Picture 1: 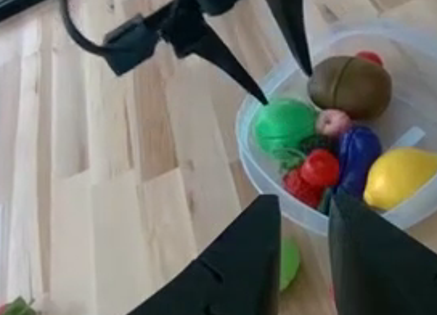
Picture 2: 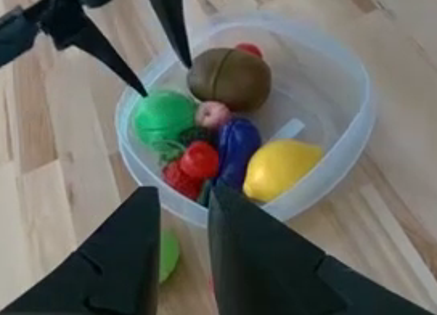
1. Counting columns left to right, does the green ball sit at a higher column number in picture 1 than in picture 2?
yes
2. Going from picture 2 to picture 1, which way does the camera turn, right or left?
left
